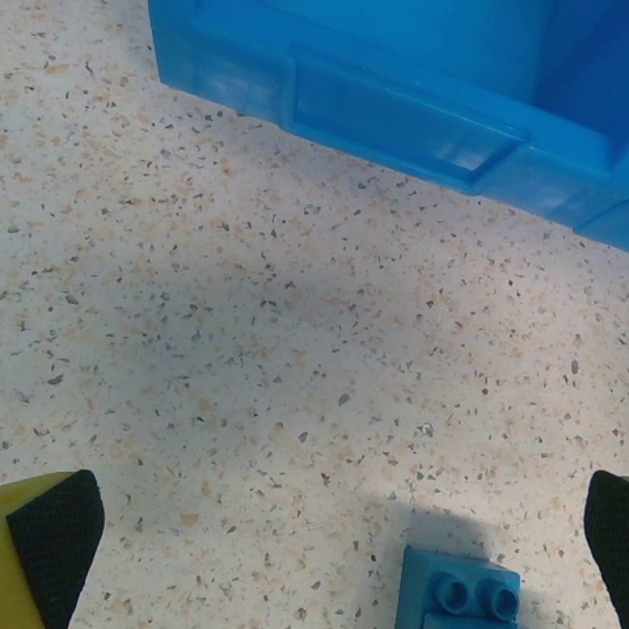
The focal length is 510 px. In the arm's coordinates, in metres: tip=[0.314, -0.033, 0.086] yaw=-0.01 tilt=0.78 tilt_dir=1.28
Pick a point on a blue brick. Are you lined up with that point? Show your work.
Blue brick: at (461, 596)
Going straight down, the gripper lands at: (281, 480)
Error right in the image ≈ 0.051 m
Error up in the image ≈ -0.032 m
Image right, in the arm's axes = (cos(yaw), sin(yaw)) = (cos(-0.01), sin(-0.01)) = (1.000, -0.010)
Image up, in the arm's axes = (-sin(yaw), cos(yaw)) = (0.010, 1.000)
Move = error right × image right + error up × image up = 0.051 × (1.000, -0.010) + (-0.032) × (0.010, 1.000) = (0.051, -0.033) m
Goal = tip + move = (0.314, -0.033) + (0.051, -0.033) = (0.365, -0.066) m
Length of the move = √(0.051² + (-0.033)²) = 0.061 m
Lined up (within 0.02 m)? 0.061 ≥ 0.02, so no
